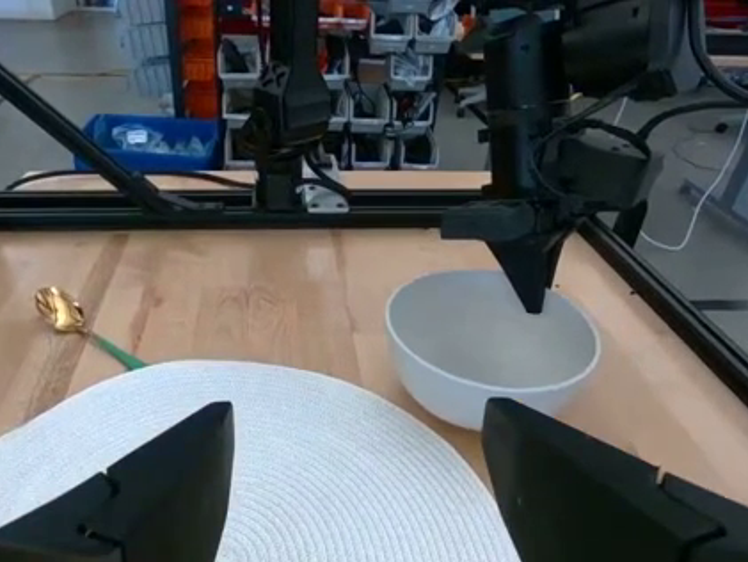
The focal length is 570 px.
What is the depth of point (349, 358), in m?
0.478
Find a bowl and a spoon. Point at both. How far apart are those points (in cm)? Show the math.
Bowl: pixel (478, 349), depth ≈ 46.3 cm
Spoon: pixel (55, 305), depth ≈ 50.3 cm
Offset in the image plane ≈ 36.2 cm
Depth offset = 50.3 − 46.3 = 4.0 cm
Total distance = √(offset in the image plane² + depth offset²) = √(36.2² + 4.0²) = 36.4 cm
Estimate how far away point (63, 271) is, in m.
0.583
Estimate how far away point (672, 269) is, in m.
2.232
